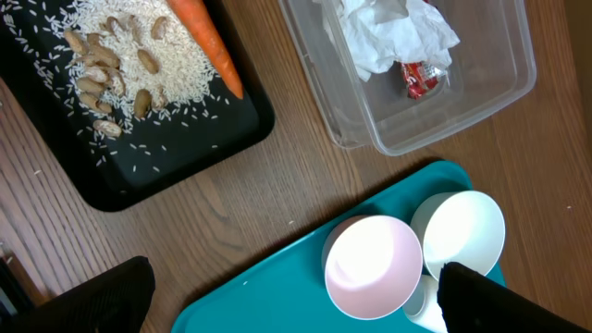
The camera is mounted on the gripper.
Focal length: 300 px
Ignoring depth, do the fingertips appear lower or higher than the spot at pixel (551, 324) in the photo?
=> In the photo, the fingertips appear higher than the spot at pixel (551, 324).
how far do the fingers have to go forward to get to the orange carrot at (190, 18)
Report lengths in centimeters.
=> The forward distance from the fingertips along the approach axis to the orange carrot at (190, 18) is 23.7 cm.
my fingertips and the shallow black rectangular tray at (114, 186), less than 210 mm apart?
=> No
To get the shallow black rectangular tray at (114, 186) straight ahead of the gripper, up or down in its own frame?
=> To aim directly at the shallow black rectangular tray at (114, 186), the end effector must shift, in its own frame, down.
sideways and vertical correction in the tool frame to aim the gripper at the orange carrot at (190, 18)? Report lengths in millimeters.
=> The sideways and vertical offset from the gripper's axis to the orange carrot at (190, 18) is 98 mm to the left and 75 mm up.
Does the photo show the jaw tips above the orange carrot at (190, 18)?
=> No.
